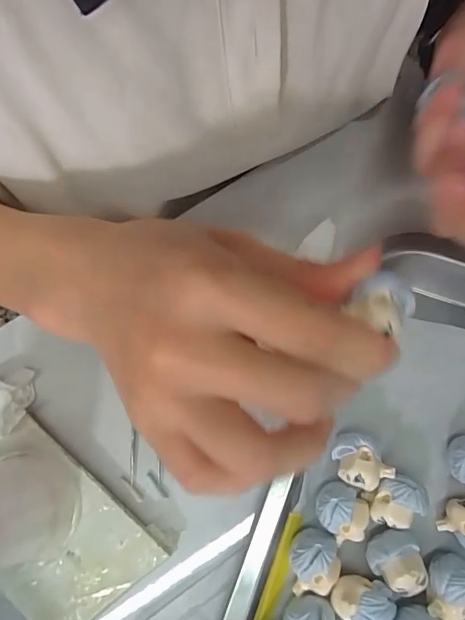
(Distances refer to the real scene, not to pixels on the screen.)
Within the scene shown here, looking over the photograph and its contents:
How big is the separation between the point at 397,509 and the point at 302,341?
4.68 inches

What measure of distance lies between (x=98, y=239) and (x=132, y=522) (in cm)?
14.0

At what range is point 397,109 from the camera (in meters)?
0.28

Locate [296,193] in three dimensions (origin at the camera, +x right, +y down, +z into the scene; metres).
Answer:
(0.039, -0.068, 0.272)

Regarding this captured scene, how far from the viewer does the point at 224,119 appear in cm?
21.2

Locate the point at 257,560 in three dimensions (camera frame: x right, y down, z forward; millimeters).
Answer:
(12, 116, 194)

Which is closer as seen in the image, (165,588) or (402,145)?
(165,588)

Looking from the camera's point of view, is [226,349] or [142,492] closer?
[226,349]

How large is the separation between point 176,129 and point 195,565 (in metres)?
0.21

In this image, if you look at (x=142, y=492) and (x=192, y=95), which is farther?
(x=142, y=492)

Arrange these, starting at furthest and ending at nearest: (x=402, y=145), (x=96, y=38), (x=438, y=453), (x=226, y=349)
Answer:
(x=402, y=145) > (x=438, y=453) > (x=96, y=38) > (x=226, y=349)

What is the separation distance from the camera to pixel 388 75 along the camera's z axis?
0.785 ft

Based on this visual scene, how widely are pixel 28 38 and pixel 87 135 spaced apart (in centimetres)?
3.9

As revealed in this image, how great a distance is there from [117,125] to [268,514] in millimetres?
183

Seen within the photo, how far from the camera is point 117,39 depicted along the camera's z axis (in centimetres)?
17.4

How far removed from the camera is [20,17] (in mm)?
161

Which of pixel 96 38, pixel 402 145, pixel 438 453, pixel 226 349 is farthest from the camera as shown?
pixel 402 145

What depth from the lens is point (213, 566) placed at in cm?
21.0

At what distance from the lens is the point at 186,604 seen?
20.6 cm

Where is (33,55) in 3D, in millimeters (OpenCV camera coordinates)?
(-70, -88, 169)

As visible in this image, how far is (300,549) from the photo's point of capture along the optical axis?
19.4cm

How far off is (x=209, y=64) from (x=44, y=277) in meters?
0.11

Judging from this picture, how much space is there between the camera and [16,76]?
0.18 metres
